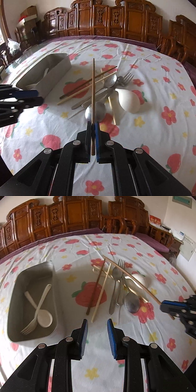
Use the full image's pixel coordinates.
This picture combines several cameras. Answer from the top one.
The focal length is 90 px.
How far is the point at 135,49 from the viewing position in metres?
0.447

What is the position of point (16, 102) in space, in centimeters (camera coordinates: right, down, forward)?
(-12.1, 0.6, 9.8)

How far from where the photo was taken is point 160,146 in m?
0.146

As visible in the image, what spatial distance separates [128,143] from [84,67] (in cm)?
28.5

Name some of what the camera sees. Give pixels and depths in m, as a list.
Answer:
- light wooden chopstick (93, 90): 0.165 m
- tray (57, 71): 0.266 m

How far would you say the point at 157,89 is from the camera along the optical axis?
247 millimetres

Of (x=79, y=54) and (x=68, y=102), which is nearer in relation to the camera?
(x=68, y=102)

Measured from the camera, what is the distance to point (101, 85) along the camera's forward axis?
0.261 m

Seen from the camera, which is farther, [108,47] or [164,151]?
[108,47]

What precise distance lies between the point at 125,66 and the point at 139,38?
3.108 ft

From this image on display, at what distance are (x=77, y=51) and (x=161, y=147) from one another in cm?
51.7

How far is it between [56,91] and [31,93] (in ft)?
0.345

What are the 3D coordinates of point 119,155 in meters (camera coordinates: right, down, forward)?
(0.018, 0.045, 0.061)

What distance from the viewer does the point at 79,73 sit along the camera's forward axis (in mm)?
307

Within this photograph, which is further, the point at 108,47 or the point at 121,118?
the point at 108,47

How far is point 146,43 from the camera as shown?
0.874 meters

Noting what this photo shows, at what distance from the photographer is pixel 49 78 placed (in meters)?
0.240

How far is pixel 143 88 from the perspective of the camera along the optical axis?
9.84 inches
